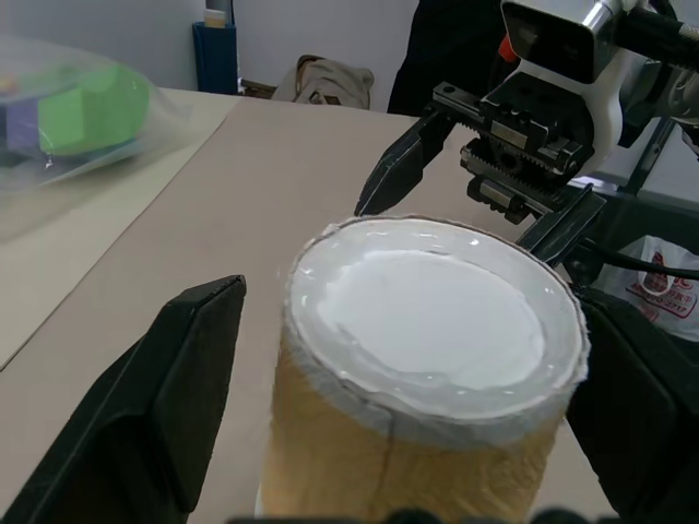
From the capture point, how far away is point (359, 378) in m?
0.063

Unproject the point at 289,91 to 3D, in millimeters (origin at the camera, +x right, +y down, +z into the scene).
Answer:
(-134, -383, 960)

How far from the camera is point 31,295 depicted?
0.940ft

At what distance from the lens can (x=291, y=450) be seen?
0.075 m

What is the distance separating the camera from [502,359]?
0.070 m

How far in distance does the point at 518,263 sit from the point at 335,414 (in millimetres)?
49

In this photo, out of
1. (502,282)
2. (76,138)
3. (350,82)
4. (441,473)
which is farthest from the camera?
(350,82)

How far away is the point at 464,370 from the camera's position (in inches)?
2.64

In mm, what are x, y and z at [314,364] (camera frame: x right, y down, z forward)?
(-5, 15, 65)

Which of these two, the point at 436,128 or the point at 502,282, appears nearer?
the point at 502,282

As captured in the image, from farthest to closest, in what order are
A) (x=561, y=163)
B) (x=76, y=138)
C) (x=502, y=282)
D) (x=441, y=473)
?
(x=76, y=138), (x=561, y=163), (x=502, y=282), (x=441, y=473)

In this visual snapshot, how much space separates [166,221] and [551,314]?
35.6 centimetres

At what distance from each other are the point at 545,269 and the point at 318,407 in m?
0.053

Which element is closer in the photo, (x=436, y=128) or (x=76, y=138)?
(x=436, y=128)

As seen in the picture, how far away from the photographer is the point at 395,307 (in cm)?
7.7

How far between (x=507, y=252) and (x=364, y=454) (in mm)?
51

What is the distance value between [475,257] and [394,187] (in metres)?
0.121

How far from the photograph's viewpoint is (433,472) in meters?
0.063

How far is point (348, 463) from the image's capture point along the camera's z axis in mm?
67

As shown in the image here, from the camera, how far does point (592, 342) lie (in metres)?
0.079

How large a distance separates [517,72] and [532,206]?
6.8 centimetres

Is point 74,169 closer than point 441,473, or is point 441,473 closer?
point 441,473

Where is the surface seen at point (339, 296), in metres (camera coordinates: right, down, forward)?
(-0.002, 0.006, 0.077)
